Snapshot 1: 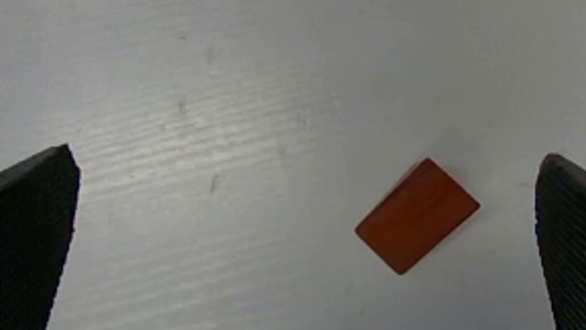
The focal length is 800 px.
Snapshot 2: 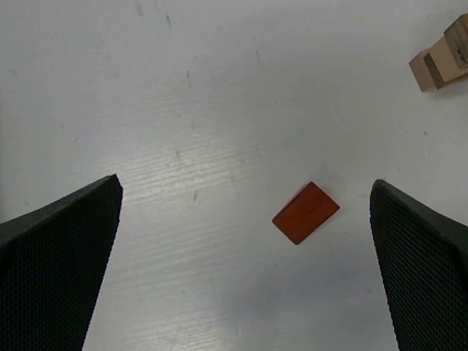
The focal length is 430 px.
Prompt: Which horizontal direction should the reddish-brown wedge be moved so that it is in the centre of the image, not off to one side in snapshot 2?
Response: left

